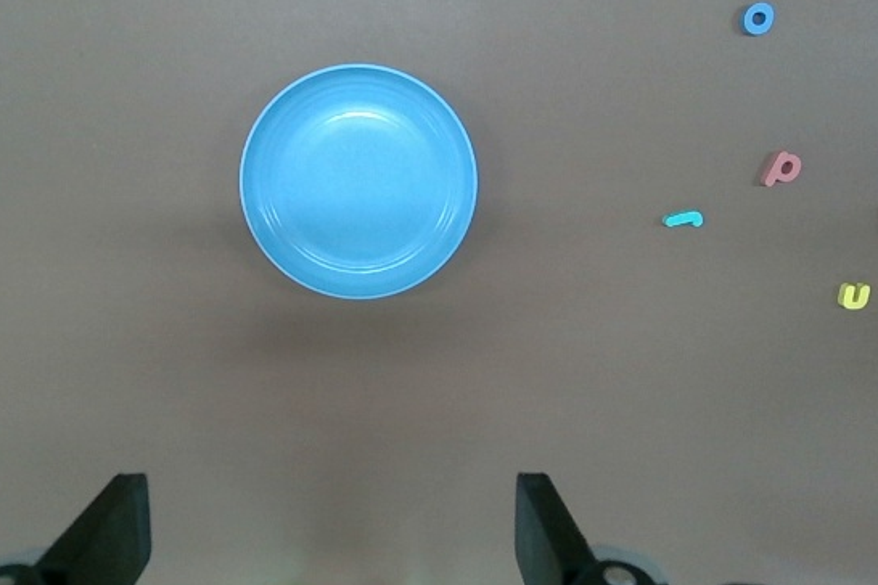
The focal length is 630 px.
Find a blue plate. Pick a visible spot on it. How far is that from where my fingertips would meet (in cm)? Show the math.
Where the fingertips would meet: at (334, 486), depth: about 16.4 cm
Blue plate: at (359, 163), depth: about 53.4 cm
Ahead = object depth - fingertip depth = 53.4 - 16.4 = 37.0 cm
Right of the fingertips: about -0.2 cm
Down from the fingertips: about -13.8 cm
Total distance = sqrt(ahead^2 + right^2 + down^2) = sqrt(37.0^2 + (-0.2)^2 + (-13.8)^2) = 39.5 cm
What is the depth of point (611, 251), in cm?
56.4
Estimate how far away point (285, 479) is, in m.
0.617
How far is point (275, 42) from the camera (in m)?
0.510
